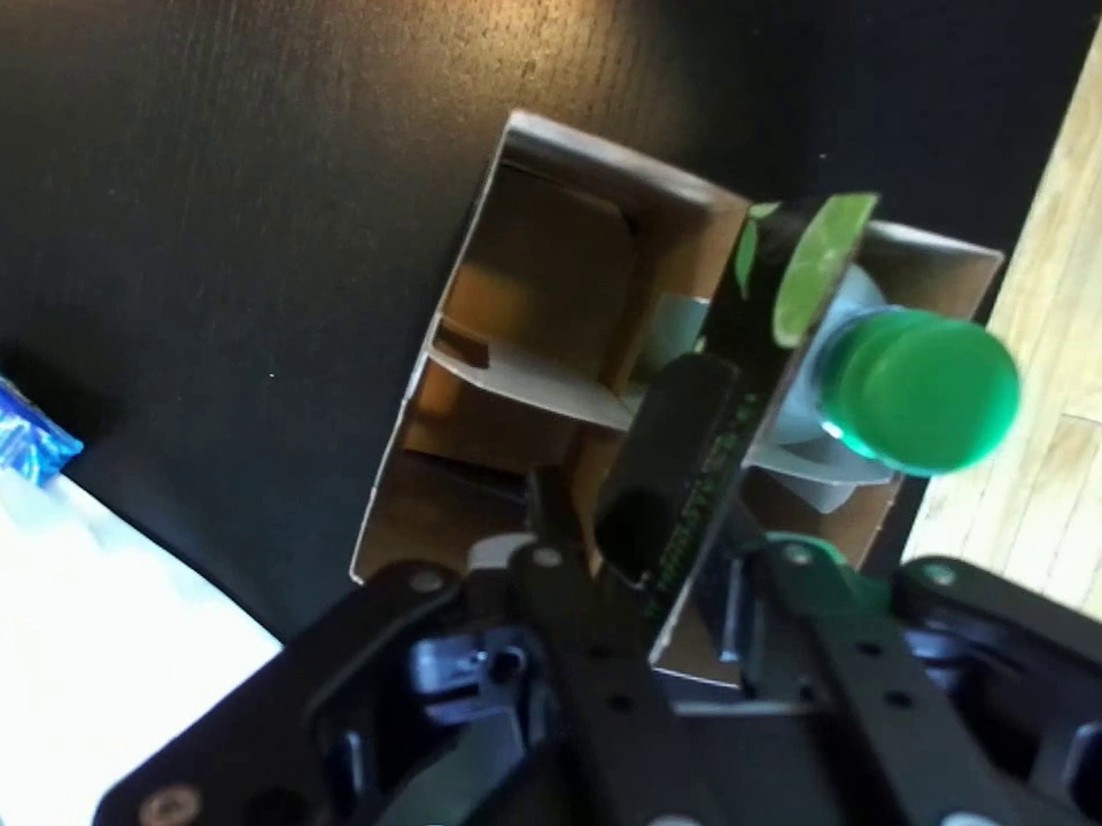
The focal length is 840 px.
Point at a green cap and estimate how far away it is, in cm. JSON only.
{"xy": [921, 380], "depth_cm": 13.1}
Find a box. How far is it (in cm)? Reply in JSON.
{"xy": [589, 277], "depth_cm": 29.4}
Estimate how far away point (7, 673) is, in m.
0.301
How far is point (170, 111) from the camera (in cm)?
28.2
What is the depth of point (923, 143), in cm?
28.9
